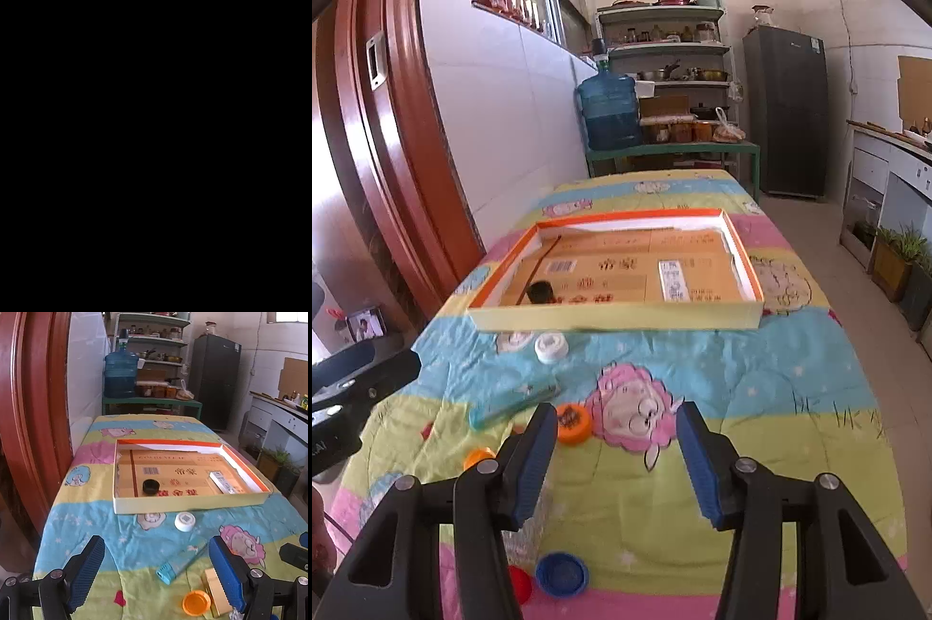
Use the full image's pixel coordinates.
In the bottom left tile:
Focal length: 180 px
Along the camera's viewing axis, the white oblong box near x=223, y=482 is 14 in out.
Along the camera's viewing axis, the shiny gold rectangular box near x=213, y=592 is 6 in out.
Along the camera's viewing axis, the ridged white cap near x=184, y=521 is 10 in out.
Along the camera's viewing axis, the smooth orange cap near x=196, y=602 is 6 in out.
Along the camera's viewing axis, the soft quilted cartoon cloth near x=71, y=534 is 9 in out.
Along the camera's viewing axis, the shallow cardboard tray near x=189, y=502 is 11 in out.
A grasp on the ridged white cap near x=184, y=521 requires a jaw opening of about 1 in.
